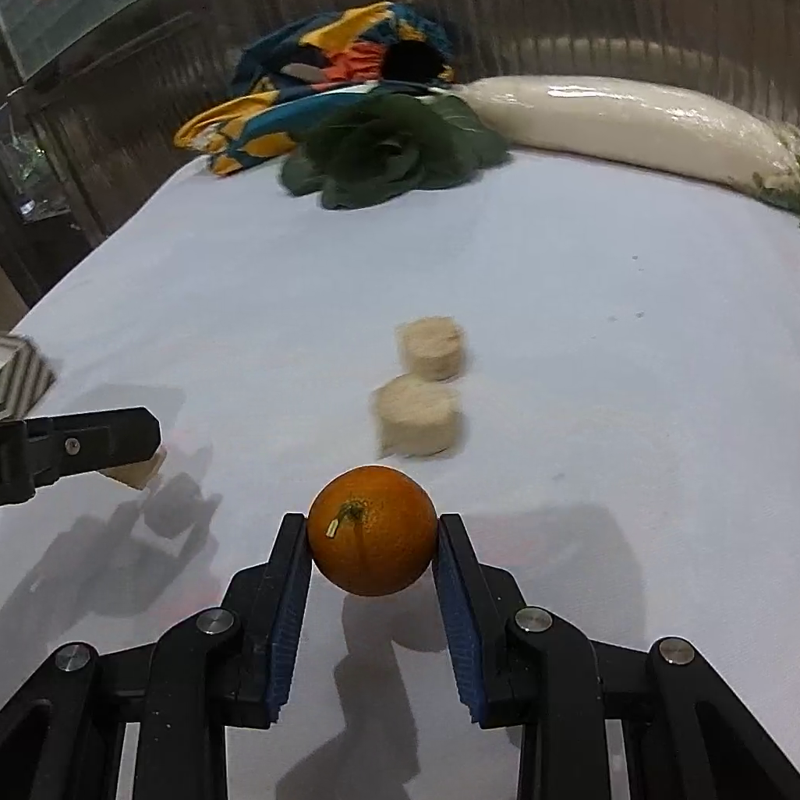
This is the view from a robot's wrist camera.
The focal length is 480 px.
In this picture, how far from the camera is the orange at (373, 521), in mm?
105 mm
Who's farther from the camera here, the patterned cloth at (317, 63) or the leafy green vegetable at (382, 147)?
the patterned cloth
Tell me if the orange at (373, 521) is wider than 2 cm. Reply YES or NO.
YES
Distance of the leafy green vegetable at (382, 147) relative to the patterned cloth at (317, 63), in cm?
25.6 cm
